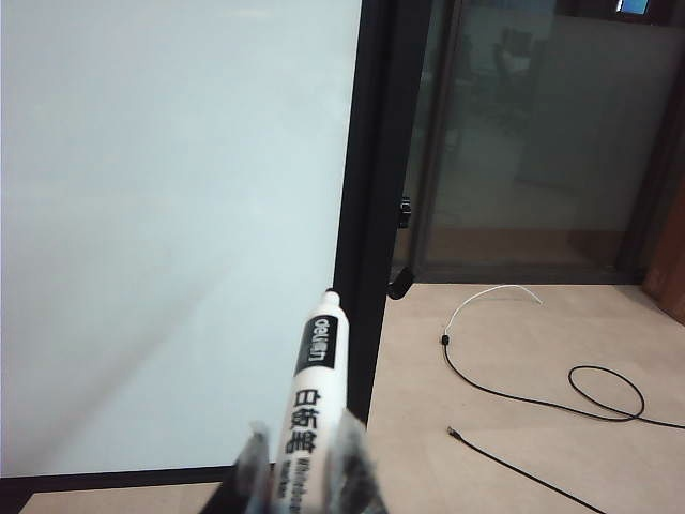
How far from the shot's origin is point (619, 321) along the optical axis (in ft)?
6.751

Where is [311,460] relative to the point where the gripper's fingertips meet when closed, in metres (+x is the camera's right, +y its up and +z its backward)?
(0.003, 0.001, 0.011)

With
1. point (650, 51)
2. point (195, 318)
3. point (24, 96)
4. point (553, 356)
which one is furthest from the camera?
point (650, 51)

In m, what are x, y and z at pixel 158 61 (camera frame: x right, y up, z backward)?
(-0.101, 0.103, -0.260)

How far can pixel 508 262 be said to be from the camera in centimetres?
226.2

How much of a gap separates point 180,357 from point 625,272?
250.1cm

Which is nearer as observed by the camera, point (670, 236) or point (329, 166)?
point (329, 166)

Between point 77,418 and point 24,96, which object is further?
point 77,418

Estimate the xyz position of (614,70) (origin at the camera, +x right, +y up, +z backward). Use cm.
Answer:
(105.8, 73.6, -194.3)

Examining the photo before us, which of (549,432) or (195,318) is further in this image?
(549,432)

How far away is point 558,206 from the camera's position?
217.5cm

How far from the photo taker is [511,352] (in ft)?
5.796

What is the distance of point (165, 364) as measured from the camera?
33.6 cm

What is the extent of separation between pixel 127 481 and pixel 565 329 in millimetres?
1910

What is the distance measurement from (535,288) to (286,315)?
217.5 cm

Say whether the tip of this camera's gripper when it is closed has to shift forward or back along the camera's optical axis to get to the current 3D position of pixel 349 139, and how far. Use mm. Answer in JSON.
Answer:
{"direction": "forward", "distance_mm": 195}

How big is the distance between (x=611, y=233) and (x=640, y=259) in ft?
0.674

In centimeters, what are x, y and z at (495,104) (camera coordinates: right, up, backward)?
(57.6, 59.5, -192.5)

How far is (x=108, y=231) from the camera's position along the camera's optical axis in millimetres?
294

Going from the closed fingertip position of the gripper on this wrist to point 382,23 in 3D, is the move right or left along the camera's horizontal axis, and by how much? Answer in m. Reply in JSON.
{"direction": "right", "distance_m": 0.027}

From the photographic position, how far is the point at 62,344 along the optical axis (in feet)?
1.043

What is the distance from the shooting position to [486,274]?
2261mm

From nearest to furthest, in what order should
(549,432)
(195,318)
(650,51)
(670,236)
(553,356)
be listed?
(195,318) → (549,432) → (553,356) → (650,51) → (670,236)

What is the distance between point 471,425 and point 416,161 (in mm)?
1063

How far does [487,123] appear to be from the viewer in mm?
1956

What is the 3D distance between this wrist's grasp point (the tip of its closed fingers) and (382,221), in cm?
21.9

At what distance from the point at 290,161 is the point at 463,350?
157.9cm
